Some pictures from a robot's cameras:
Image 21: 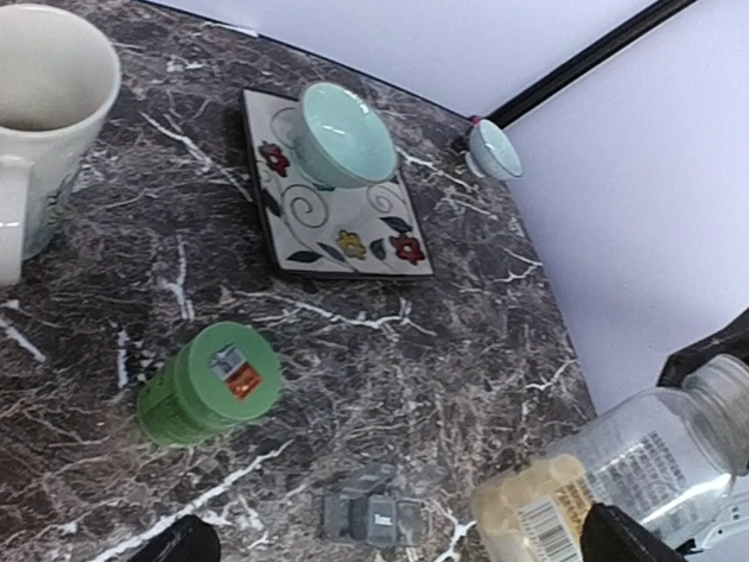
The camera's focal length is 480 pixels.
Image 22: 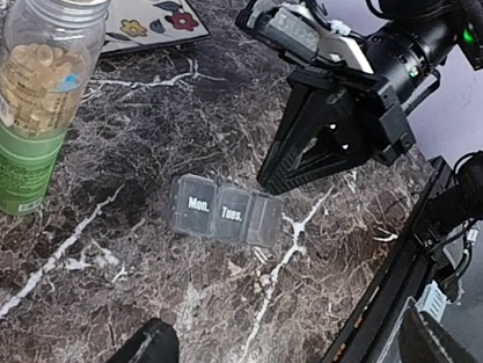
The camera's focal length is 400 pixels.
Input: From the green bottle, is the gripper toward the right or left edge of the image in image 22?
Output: right
